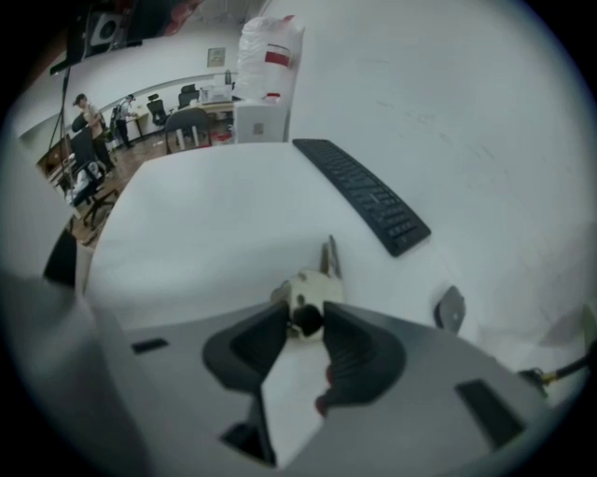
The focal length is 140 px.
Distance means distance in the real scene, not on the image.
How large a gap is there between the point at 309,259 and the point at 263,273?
0.058 metres

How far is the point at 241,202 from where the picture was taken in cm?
21.3

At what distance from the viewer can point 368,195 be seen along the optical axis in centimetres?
26.1

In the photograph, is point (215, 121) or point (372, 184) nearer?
point (372, 184)

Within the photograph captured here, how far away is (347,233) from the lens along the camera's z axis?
213 millimetres

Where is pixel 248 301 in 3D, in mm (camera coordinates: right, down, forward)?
(-57, 72, 131)

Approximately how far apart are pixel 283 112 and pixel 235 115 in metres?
0.271

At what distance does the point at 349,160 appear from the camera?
353 mm

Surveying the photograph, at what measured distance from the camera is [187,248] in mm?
150

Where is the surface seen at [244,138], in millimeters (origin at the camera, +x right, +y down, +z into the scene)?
(-338, -546, 688)

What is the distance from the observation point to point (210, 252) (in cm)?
15.3

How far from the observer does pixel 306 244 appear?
0.614ft

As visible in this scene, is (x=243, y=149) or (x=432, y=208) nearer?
(x=432, y=208)

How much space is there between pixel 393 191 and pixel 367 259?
0.669ft

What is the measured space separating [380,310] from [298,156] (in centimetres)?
38.4

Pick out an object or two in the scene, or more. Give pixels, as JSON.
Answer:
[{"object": "metal clip", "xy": [316, 288]}]

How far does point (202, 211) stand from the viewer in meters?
0.189

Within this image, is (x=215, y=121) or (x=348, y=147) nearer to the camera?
(x=348, y=147)
